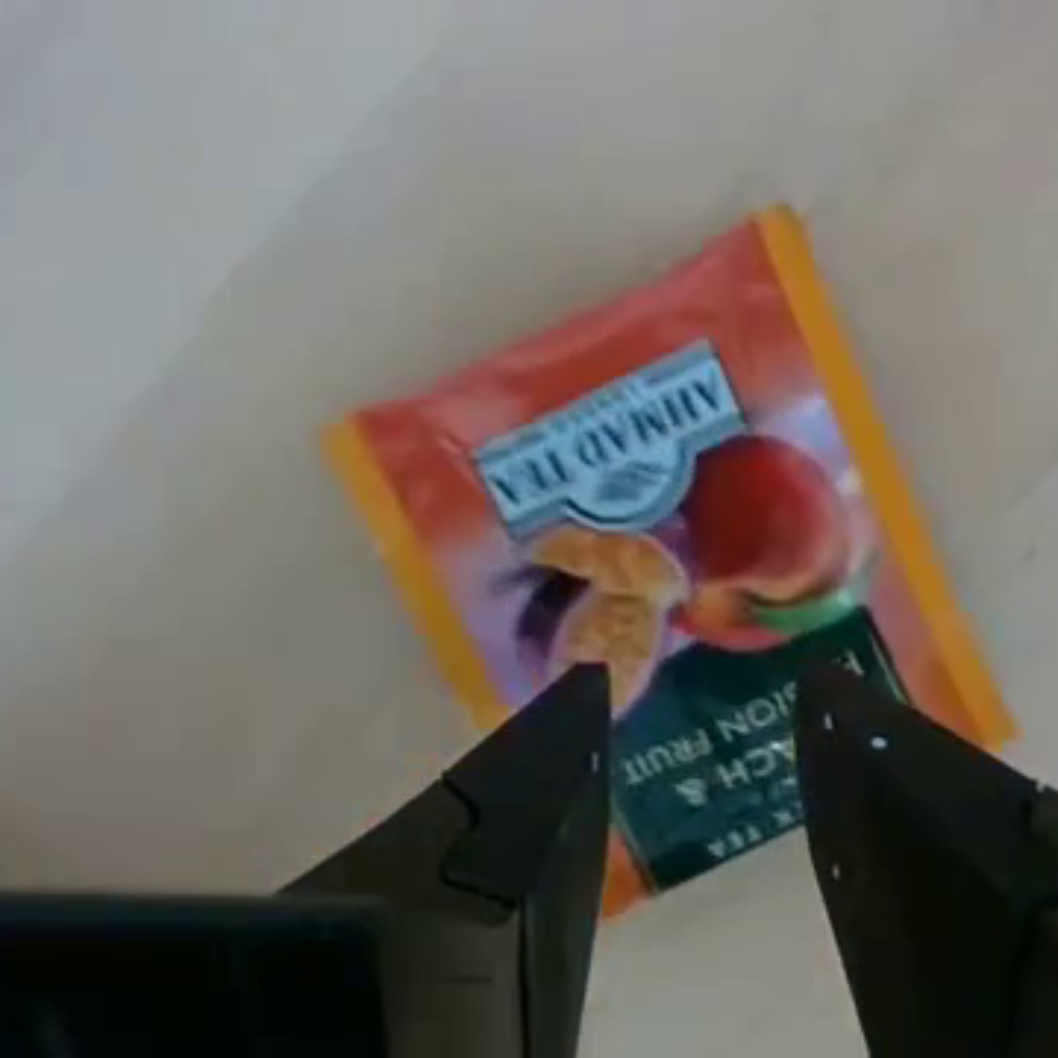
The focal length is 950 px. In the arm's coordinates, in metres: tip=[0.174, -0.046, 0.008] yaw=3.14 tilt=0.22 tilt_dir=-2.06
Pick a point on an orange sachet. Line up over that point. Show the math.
Orange sachet: pixel (665, 545)
Spot straight below the gripper: (651, 666)
Error right in the image ≈ 0.001 m
Error up in the image ≈ 0.016 m
Image right, in the arm's axes = (cos(yaw), sin(yaw)) = (cos(3.14), sin(3.14)) = (-1.000, 0.002)
Image up, in the arm's axes = (-sin(yaw), cos(yaw)) = (-0.002, -1.000)
Move = error right · image right + error up · image up = 0.001 · (-1.000, 0.002) + 0.016 · (-0.002, -1.000) = (-0.001, -0.016) m
Target = tip + move = (0.174, -0.046) + (-0.001, -0.016) = (0.173, -0.062) m
Length of the move = √((-0.001)² + (-0.016)²) = 0.016 m
Lined up to begin with (within 0.02 m)? 0.016 < 0.02, so yes
